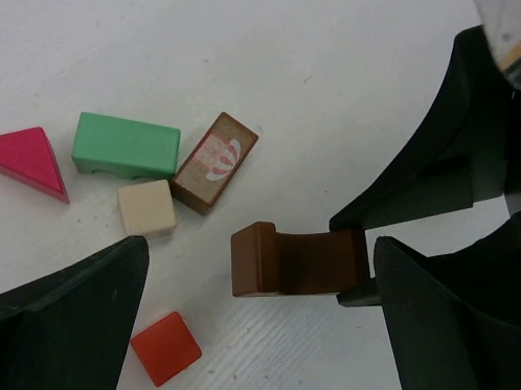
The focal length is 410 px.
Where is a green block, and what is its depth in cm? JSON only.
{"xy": [128, 148], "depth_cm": 24.7}
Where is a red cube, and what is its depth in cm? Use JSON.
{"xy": [164, 346], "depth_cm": 22.6}
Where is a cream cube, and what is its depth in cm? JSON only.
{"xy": [145, 203], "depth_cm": 24.0}
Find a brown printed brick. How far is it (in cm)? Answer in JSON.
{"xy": [204, 175], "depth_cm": 25.9}
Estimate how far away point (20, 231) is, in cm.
24.2
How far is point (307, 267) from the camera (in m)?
0.22
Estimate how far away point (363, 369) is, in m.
0.29
